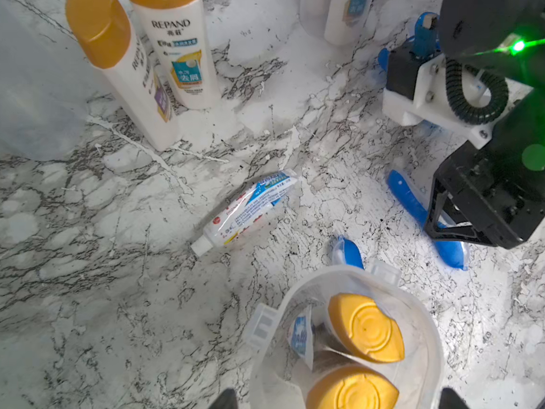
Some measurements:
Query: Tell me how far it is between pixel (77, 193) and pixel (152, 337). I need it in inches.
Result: 4.7 in
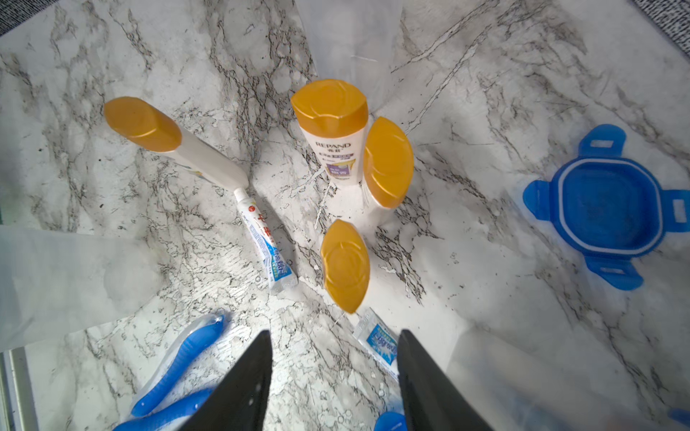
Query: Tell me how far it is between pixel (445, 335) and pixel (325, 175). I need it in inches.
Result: 6.9 in
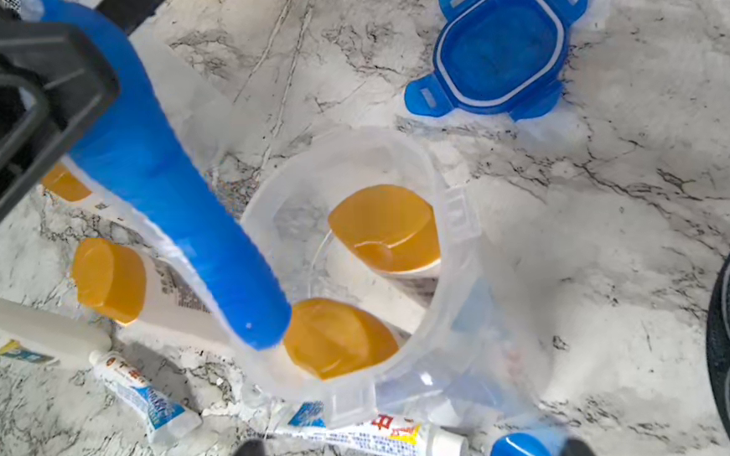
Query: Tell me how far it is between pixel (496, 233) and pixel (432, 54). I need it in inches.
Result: 5.3 in
